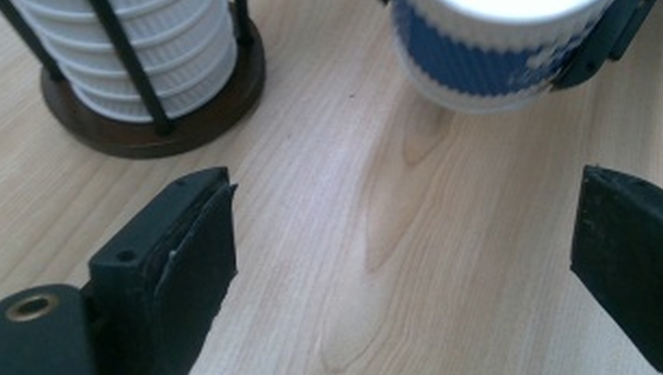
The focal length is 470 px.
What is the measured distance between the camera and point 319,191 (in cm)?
21.3

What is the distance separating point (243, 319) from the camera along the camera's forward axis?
0.185 meters

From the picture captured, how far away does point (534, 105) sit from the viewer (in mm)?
241

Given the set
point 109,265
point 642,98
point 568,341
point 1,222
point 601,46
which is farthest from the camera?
point 642,98

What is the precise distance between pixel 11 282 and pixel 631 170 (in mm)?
278

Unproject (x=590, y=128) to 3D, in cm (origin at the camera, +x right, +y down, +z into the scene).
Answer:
(13.4, -3.0, 23.4)

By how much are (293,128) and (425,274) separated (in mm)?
93

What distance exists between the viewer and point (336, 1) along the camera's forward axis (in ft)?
0.905

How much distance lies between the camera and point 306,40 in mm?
260

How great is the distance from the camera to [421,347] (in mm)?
180

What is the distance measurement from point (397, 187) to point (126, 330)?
0.160 m

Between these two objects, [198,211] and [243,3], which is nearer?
[198,211]

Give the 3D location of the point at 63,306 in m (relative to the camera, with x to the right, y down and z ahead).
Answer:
(-0.035, 0.015, 0.063)

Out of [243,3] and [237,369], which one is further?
[243,3]

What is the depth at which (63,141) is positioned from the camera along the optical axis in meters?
0.222

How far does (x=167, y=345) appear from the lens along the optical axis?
0.070 m

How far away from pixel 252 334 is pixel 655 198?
0.477 ft

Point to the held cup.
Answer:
(516, 5)
